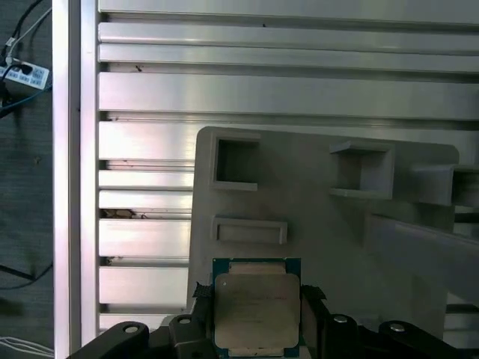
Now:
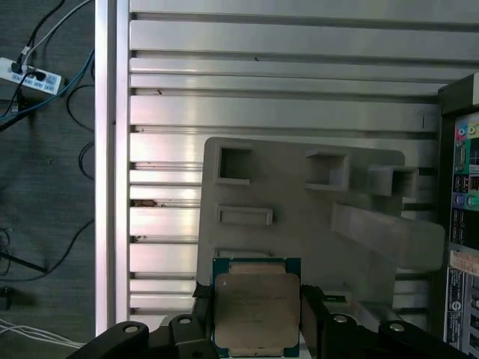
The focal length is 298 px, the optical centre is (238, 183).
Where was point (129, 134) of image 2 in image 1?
[98, 123]
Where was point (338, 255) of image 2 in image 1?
[372, 281]
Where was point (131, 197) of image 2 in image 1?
[101, 205]
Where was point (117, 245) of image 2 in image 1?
[82, 268]
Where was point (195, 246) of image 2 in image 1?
[185, 269]
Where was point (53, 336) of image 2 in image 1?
[41, 349]
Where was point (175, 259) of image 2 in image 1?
[159, 286]
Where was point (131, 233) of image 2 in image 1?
[101, 253]
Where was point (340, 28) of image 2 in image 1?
out of view
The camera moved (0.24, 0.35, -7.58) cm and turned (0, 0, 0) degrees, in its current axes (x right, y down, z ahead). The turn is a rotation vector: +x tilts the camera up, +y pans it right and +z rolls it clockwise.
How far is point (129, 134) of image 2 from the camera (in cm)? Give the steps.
Match in image 1: (98, 123)
Lens distortion: small
With the camera's turn undone = (98, 123) rotated by (0, 0, 0) degrees = (98, 123)
Shift in x = 98 - 129 = -31 px
Pixels from centre = 98 - 238 = -140 px
Depth = (focal length · move right - pixels from centre · move ahead) / shift = (298 · 0.24 - (-140) · (-7.58)) / (-31) = (71.52 - 1061.2) / (-31) = -989.68 / (-31) = 31.9 cm
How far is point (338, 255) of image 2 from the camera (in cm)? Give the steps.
Match in image 1: (372, 281)
Lens distortion: small
With the camera's turn undone = (372, 281) rotated by (0, 0, 0) degrees = (372, 281)
Shift in x = 372 - 338 = 34 px
Pixels from centre = 372 - 238 = 134 px
Depth = (focal length · move right - pixels from centre · move ahead) / shift = (298 · 0.24 - 134 · (-7.58)) / 34 = (71.52 - (-1015.72)) / 34 = 1087.24 / 34 = 32.0 cm
